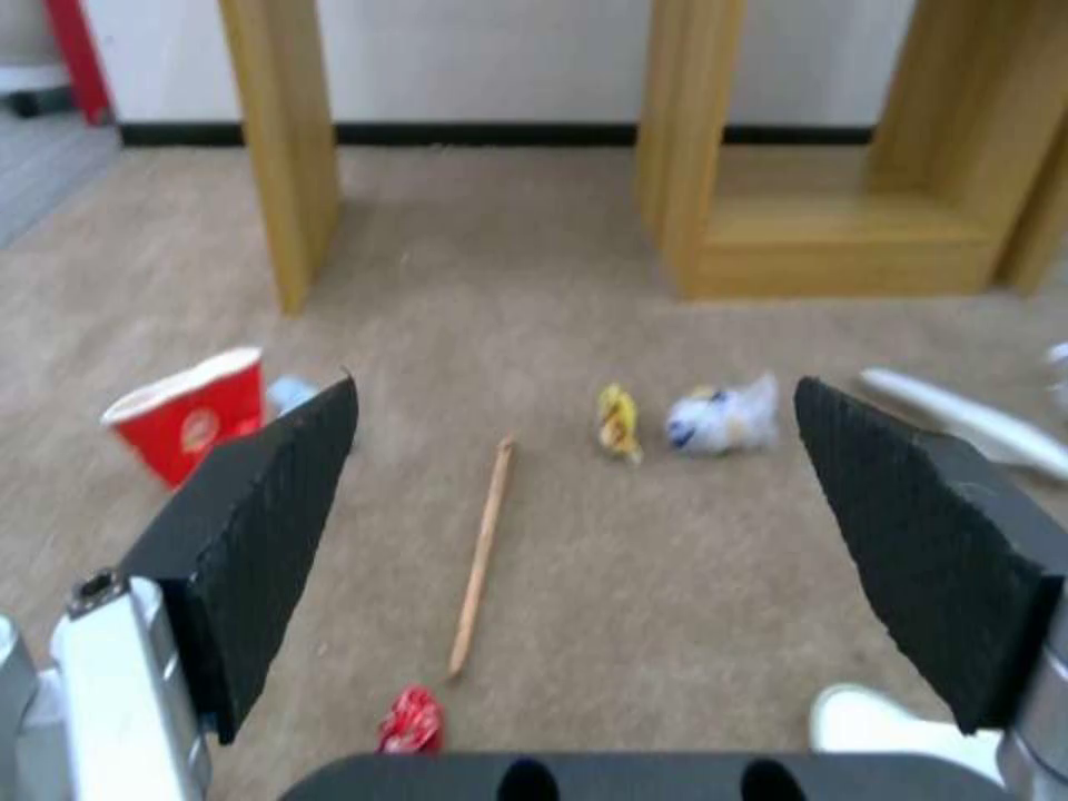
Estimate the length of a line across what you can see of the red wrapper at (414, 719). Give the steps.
Real size ≈ 4.9 cm
Edges: (384, 719), (443, 719)
Size in pixels = 443 - 384 = 59 px
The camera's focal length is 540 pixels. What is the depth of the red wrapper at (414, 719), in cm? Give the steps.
Depth = focal length * real size / size in pixels = 540 * 4.9 / 59 = 44.8 cm
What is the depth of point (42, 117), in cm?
145.9
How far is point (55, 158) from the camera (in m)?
1.28
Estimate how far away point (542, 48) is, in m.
1.33
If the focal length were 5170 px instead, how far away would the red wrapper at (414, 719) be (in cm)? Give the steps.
Depth = focal length * real size / size in pixels = 5170 * 4.9 / 59 = 429.4 cm
